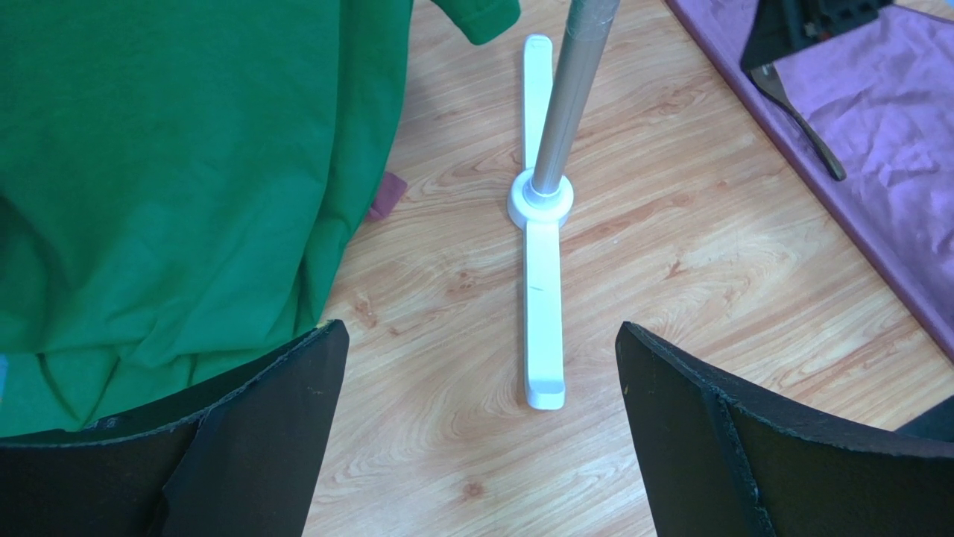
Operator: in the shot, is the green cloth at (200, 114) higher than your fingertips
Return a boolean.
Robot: True.
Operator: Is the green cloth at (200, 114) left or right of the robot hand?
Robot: The answer is left.
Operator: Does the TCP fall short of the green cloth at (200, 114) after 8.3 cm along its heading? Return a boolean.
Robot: True
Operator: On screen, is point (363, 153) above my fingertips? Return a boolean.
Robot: True.
